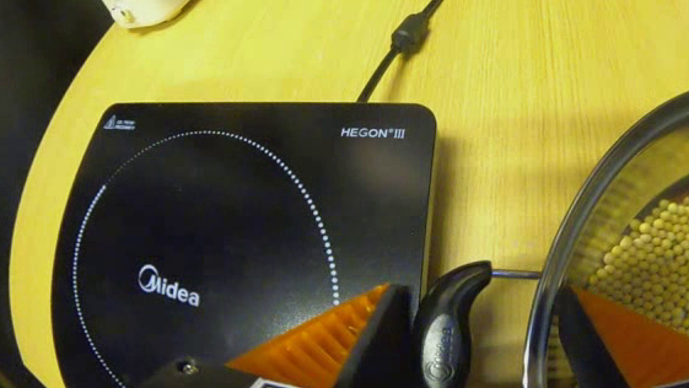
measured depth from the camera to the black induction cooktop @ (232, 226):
0.197 meters
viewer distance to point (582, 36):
0.231 meters
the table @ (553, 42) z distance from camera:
0.237 meters
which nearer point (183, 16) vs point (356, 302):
point (356, 302)
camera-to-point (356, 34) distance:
0.298 meters
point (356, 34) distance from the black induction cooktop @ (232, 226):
0.203 meters
